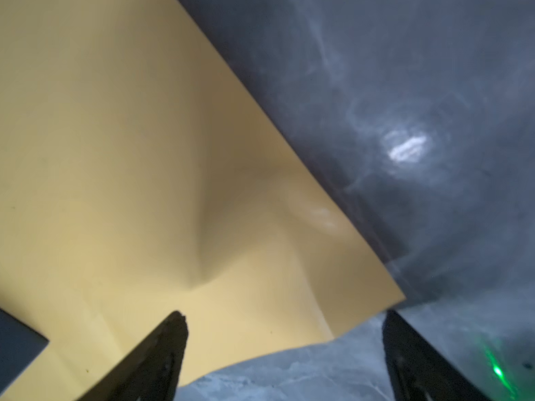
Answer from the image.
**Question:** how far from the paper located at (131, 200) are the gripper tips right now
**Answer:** 77mm

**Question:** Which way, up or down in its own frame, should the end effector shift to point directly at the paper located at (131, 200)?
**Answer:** up

